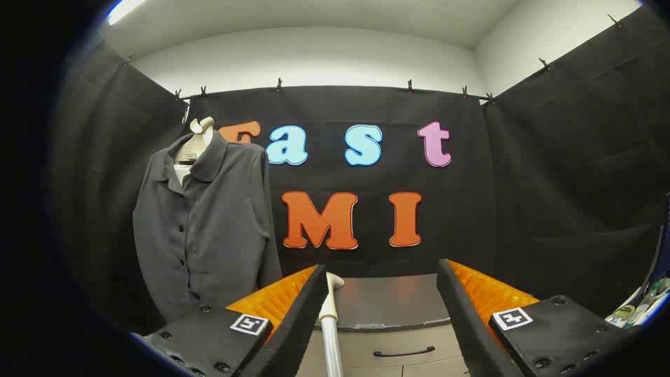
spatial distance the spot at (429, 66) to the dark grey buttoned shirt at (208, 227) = 2.582 m
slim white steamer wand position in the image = (332, 332)
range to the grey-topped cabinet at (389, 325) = 0.352 m
